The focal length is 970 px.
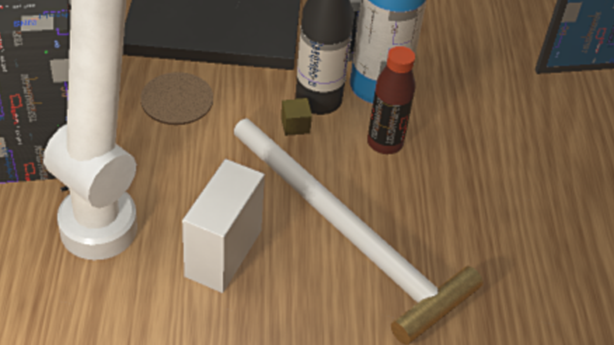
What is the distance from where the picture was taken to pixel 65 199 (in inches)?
41.06

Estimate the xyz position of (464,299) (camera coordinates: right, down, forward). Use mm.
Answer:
(163, 131, 1021)

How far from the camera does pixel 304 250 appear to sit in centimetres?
106.4

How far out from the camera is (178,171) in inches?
44.30

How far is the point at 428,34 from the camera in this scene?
131.8 centimetres

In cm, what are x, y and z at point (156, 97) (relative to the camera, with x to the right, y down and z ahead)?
(-18.7, -9.3, 119.7)

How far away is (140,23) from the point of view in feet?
4.135

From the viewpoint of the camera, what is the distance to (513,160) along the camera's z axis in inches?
46.24

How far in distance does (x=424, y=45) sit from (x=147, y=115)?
1.262 feet

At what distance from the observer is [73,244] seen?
101.9cm

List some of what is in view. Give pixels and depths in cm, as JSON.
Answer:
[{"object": "bottle", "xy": [393, 103], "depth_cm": 110.1}, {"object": "box", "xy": [223, 225], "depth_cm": 95.7}, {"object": "coaster", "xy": [177, 98], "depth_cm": 119.8}]

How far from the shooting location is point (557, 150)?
1.190 metres
